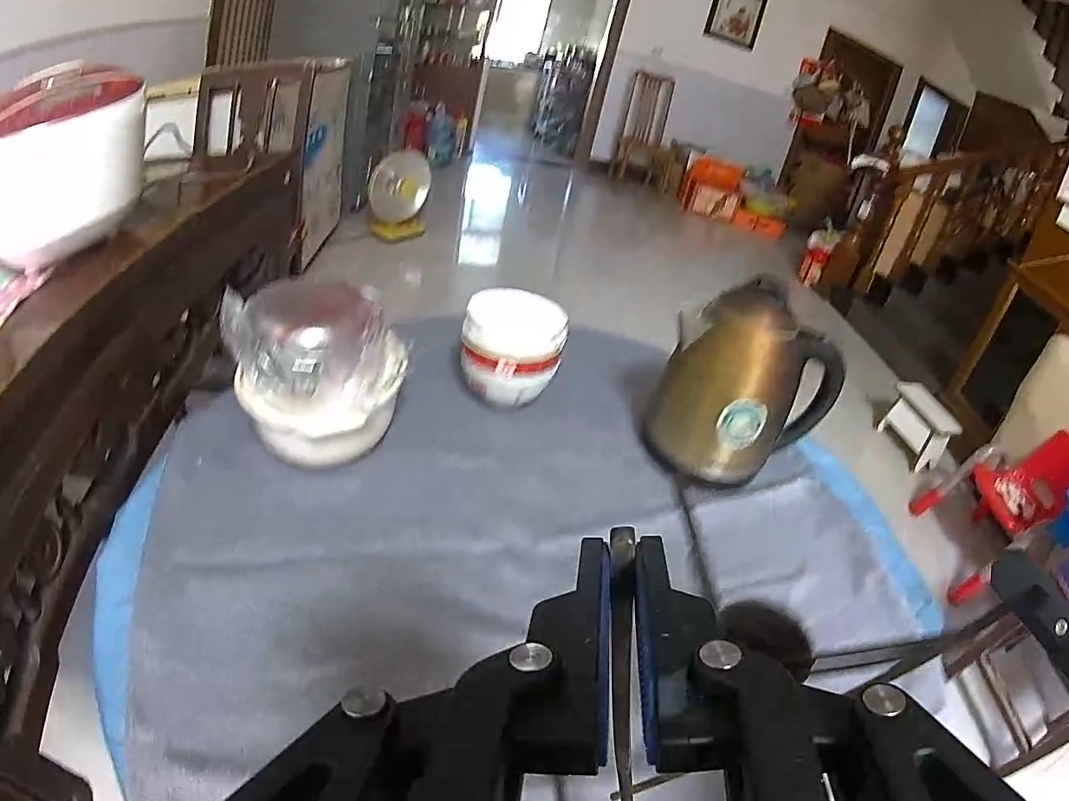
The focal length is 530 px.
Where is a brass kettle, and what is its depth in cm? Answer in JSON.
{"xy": [716, 413], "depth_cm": 54.4}
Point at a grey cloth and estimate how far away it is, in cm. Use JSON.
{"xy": [283, 585], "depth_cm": 37.2}
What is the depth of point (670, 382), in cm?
58.3
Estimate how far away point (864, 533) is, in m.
0.574
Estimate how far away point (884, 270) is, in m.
2.975
